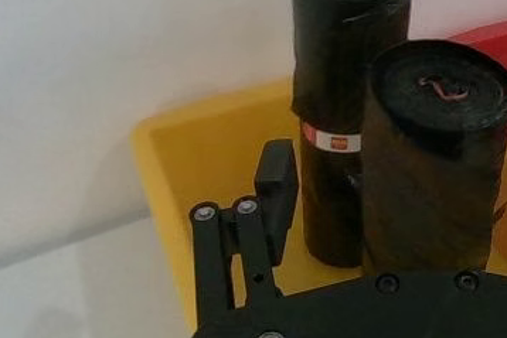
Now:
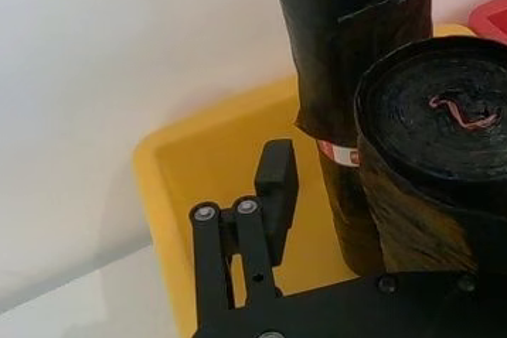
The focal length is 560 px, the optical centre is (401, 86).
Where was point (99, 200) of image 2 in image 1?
[86, 177]
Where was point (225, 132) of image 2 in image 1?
[213, 124]
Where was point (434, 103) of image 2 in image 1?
[423, 82]
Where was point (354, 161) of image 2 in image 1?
[334, 147]
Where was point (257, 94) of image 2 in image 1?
[242, 94]
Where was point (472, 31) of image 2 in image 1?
hidden
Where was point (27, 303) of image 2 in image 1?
[1, 271]
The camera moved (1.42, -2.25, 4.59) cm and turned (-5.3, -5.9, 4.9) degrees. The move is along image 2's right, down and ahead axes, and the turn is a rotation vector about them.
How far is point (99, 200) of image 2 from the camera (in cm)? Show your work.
Match in image 1: (86, 177)
Lens distortion: small
Corrected for the turn = (86, 177) rotated by (5.3, 5.9, -4.9) degrees = (167, 144)
Disparity in x = 167 - 99 = 68 px
Pixels from centre = 167 - 401 = -234 px
Depth = (focal length × move right - pixels from centre × move ahead) / disparity = (560 × 1.42 - (-234) × 4.59) / 68 = (795.2 - (-1074.06)) / 68 = 1869.26 / 68 = 27.5 cm
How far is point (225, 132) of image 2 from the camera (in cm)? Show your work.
Match in image 1: (213, 124)
Lens distortion: small
Corrected for the turn = (213, 124) rotated by (5.3, 5.9, -4.9) degrees = (277, 85)
Disparity in x = 277 - 225 = 52 px
Pixels from centre = 277 - 401 = -124 px
Depth = (focal length × move right - pixels from centre × move ahead) / disparity = (560 × 1.42 - (-124) × 4.59) / 52 = (795.2 - (-569.16)) / 52 = 1364.36 / 52 = 26.2 cm
